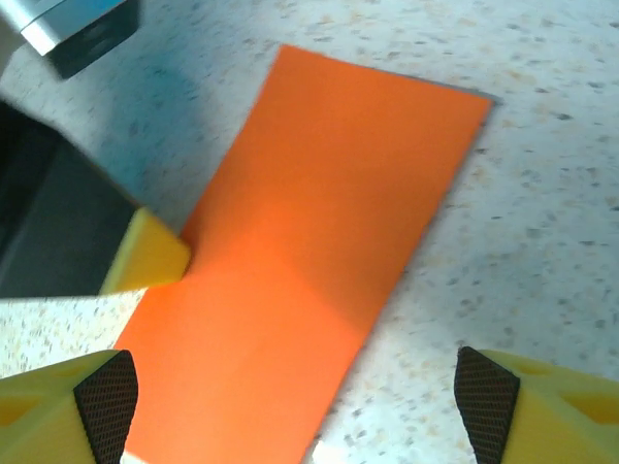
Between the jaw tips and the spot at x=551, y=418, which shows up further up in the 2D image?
the jaw tips
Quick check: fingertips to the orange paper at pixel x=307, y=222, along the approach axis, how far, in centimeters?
8.0
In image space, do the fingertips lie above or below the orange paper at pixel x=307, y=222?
below
